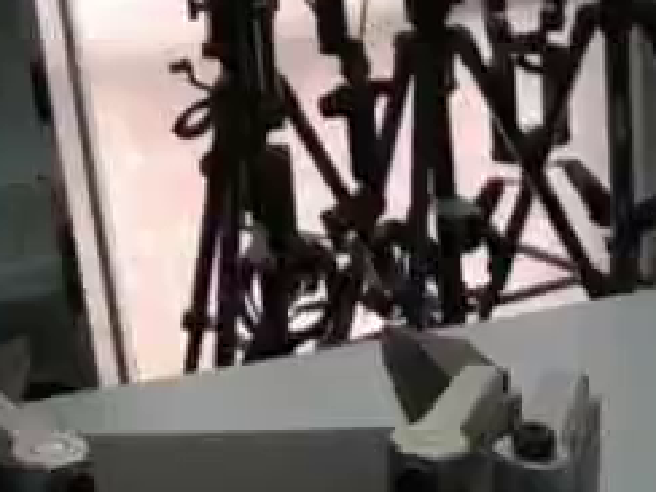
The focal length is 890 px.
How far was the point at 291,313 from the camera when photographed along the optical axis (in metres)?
1.187

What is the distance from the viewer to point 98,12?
1.471 meters

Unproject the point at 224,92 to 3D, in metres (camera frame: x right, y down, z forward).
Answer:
(-0.138, -0.202, 1.155)

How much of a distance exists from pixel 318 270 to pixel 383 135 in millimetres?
206

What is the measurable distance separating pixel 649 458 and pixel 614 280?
0.956m

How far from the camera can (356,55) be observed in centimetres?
115.8

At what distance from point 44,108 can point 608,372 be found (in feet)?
1.906

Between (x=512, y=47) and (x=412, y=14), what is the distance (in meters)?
0.186

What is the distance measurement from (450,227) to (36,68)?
2.134 feet

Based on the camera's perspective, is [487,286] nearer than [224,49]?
No

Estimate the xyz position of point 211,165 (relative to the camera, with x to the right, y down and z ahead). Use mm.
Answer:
(-162, -111, 1207)

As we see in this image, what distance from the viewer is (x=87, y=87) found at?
1.438 meters

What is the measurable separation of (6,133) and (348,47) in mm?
540

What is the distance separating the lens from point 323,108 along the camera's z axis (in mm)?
1141

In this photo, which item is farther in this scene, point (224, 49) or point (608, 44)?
point (608, 44)

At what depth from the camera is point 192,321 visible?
145.0cm

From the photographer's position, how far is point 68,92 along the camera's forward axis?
4.344 feet

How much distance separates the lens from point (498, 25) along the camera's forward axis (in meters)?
1.318

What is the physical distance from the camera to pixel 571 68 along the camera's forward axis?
1.364m

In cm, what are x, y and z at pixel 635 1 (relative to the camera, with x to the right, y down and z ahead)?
(42.1, -34.2, 128.4)
